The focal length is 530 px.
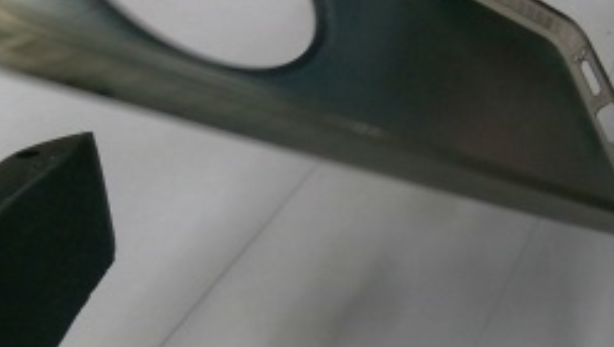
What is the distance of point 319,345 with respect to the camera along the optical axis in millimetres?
187

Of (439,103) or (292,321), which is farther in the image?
(292,321)

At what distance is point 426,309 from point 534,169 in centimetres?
9.5

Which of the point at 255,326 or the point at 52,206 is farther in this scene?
the point at 255,326

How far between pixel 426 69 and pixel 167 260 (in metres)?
0.123

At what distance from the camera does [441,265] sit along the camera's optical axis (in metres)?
0.210

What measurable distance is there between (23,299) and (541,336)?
7.38 inches

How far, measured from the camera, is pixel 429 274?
207 mm

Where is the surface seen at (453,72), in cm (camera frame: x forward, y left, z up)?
(13.0, -3.6, 2.5)

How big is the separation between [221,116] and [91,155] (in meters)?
0.022

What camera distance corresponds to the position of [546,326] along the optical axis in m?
0.201

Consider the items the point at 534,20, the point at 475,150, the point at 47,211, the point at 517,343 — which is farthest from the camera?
the point at 517,343

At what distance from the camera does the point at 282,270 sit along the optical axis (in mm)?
201

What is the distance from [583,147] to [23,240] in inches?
5.34

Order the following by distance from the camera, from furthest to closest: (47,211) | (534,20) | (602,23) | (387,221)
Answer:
(602,23) → (387,221) → (534,20) → (47,211)

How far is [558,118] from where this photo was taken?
0.146m

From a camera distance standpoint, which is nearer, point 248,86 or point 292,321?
point 248,86

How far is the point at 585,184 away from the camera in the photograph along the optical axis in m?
0.130

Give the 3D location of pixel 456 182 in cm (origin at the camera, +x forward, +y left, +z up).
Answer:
(10.5, -3.0, -0.2)

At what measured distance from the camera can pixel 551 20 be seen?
0.174m

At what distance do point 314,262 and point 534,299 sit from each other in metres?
0.090

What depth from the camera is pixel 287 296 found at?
0.196m

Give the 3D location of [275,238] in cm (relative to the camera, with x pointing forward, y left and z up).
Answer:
(20.8, 1.2, -2.6)
